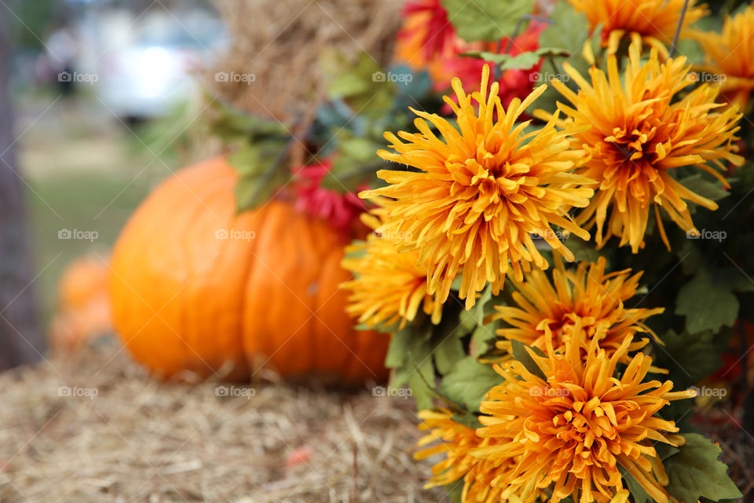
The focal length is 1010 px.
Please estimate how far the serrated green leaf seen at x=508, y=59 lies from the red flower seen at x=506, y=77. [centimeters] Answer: The distance is about 6.0 cm.
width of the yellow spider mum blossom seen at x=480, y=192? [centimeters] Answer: About 11.1 cm across.
